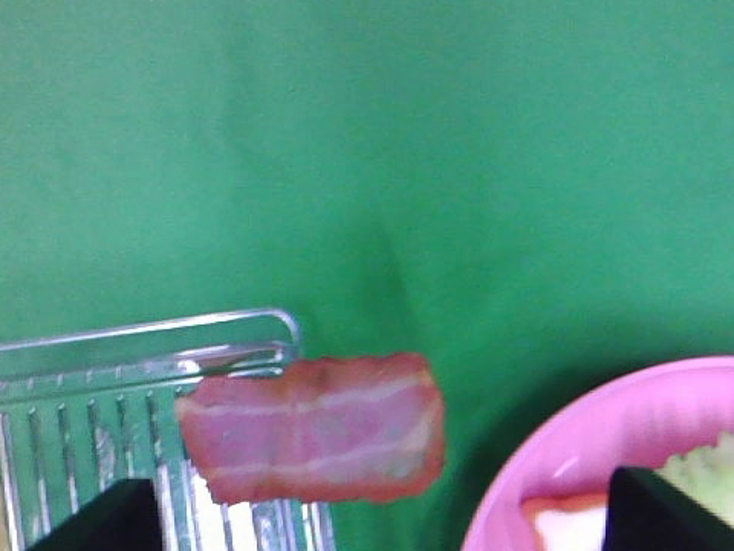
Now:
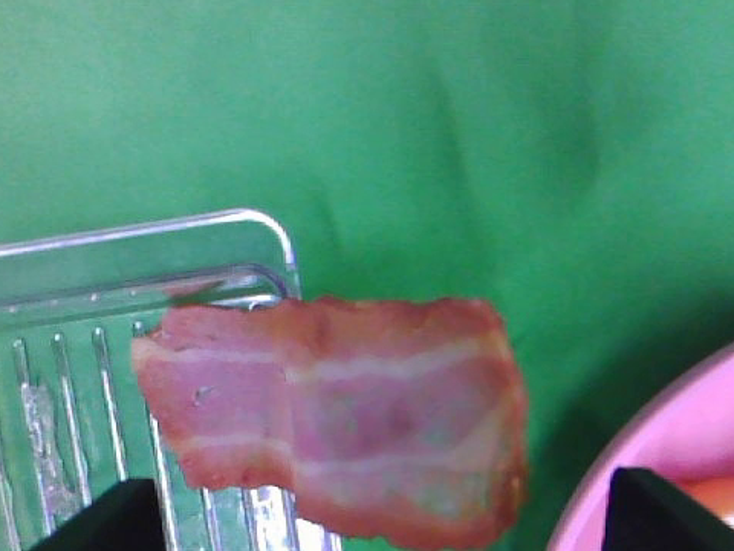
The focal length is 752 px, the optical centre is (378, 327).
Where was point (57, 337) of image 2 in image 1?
[120, 398]
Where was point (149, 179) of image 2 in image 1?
[191, 288]
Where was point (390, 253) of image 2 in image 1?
[356, 338]
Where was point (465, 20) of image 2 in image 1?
[404, 189]
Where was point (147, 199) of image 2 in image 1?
[189, 302]
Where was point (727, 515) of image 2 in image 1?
[580, 508]
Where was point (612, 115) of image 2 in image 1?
[500, 250]
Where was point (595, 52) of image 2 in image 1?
[488, 211]
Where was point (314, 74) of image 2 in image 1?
[305, 221]
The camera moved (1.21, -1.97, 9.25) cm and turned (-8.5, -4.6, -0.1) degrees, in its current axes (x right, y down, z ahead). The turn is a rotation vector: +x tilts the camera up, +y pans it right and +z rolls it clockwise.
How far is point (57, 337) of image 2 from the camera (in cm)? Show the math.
Match in image 1: (120, 398)
Lens distortion: small
Without the rotation = (120, 398) rotated by (8.5, 4.6, 0.1) degrees = (187, 285)
Disparity in x = 187 - 57 = 130 px
Pixels from centre = 187 - 378 = -191 px
Depth = (focal length × move right - pixels from centre × move ahead) / disparity = (752 × 1.21 - (-191) × 9.25) / 130 = (909.92 - (-1766.75)) / 130 = 2676.67 / 130 = 20.6 cm
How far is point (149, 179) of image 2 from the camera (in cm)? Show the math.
Match in image 1: (191, 288)
Lens distortion: small
Without the rotation = (191, 288) rotated by (8.5, 4.6, 0.1) degrees = (251, 176)
Disparity in x = 251 - 149 = 102 px
Pixels from centre = 251 - 378 = -127 px
Depth = (focal length × move right - pixels from centre × move ahead) / disparity = (752 × 1.21 - (-127) × 9.25) / 102 = (909.92 - (-1174.75)) / 102 = 2084.67 / 102 = 20.4 cm
